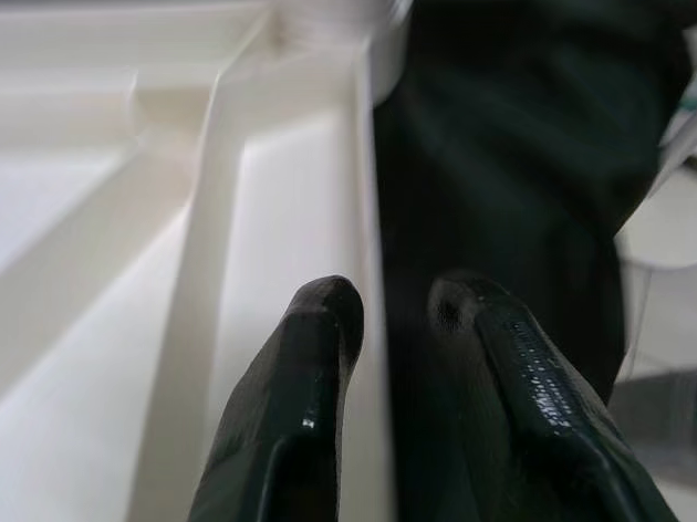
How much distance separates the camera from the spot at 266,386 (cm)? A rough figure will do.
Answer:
6 cm.
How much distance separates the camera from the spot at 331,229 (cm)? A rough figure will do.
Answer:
16 cm.
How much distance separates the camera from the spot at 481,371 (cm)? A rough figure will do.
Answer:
7 cm.
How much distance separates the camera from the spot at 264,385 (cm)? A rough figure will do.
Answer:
6 cm.
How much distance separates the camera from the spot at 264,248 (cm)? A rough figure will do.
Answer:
16 cm.
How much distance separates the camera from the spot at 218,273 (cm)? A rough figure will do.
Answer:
15 cm.
